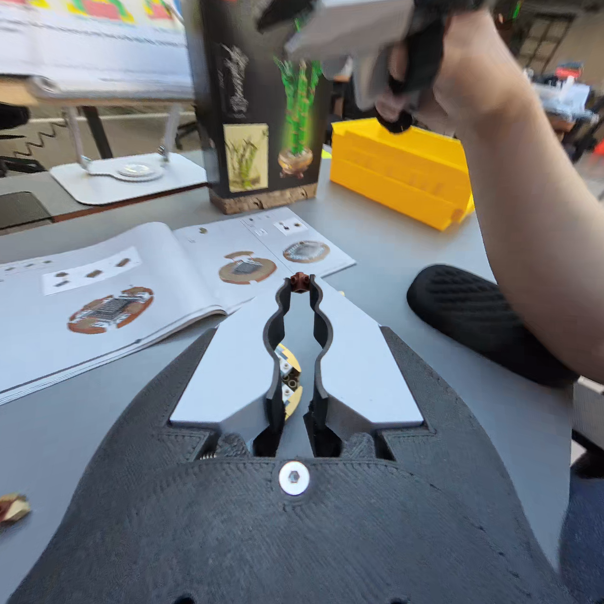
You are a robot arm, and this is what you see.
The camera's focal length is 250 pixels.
Please compute the straight-line distance between the black set box at (258, 108) and the round base build at (289, 376). In mm, please. Number only.
345
Would you say the black set box at (258, 108) sits under 200 mm away from the camera? (yes/no)
no
What's the distance between the small reddish-brown brick at (299, 283) and the yellow bin at (399, 176)? In mm, please. Number only.
427
i need the depth for the open instruction booklet at (131, 287)
In mm, please. Number only.
265
Does the small reddish-brown brick at (299, 283) lie beyond 70 mm of the camera? (yes/no)
yes
does the round base build at (289, 376) exceed 510 mm in distance from the camera
(yes/no)
no
Depth check: is the yellow bin at (399, 176) in front of pixel (468, 370) from the camera's point of view? (yes/no)
no
